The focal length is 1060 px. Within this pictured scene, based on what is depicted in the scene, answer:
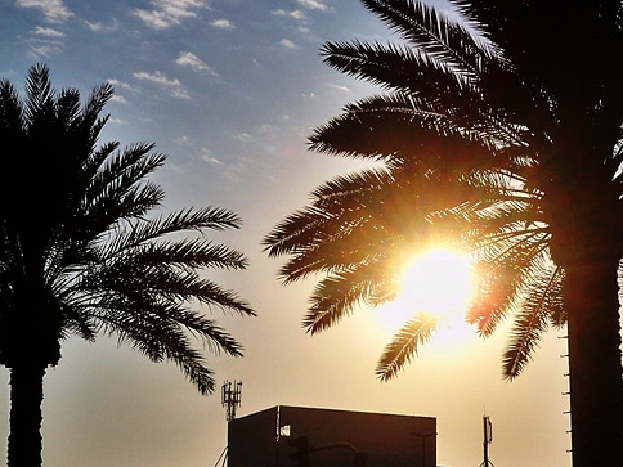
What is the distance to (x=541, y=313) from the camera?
2330 cm

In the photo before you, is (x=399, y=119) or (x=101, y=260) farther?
(x=101, y=260)

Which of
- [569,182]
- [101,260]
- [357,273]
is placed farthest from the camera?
[101,260]

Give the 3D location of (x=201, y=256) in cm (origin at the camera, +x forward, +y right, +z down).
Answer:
(2453, -253, 53)

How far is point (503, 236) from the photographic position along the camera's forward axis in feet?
62.5

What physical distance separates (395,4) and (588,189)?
479cm

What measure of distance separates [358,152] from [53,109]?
9374mm

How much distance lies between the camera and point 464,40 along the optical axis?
1805cm

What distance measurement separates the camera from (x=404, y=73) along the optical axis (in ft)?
59.2

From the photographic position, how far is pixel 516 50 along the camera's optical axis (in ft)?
55.9

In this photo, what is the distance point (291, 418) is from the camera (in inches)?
3084

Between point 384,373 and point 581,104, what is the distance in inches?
305

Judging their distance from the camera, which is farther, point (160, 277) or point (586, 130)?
point (160, 277)

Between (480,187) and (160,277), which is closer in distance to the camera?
(480,187)

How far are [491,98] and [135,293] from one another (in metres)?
10.3

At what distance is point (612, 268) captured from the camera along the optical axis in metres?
16.5

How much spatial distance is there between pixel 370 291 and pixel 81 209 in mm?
7184

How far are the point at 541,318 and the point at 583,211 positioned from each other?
735 centimetres

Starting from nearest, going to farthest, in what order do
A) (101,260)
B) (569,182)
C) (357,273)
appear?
(569,182) → (357,273) → (101,260)

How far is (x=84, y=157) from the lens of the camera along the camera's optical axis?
2391 cm

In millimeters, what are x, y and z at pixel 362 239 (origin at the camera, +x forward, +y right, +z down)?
(18799, 906, 114)

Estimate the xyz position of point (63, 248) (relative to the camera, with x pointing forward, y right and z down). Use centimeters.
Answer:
(2358, -546, 34)

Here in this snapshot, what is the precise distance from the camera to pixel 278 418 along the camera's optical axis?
78947 millimetres
